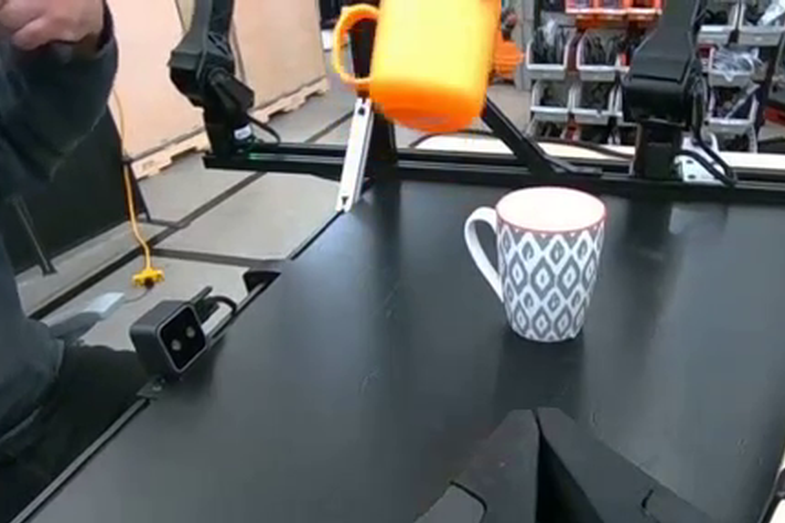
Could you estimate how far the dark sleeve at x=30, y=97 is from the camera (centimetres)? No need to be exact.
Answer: 56
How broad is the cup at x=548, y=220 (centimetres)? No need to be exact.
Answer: 9
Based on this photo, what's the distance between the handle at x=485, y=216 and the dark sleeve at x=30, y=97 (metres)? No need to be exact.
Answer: 0.48
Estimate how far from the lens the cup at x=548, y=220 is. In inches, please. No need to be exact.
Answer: 17
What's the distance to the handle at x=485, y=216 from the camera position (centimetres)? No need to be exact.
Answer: 45
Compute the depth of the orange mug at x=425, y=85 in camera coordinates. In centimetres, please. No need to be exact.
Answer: 40
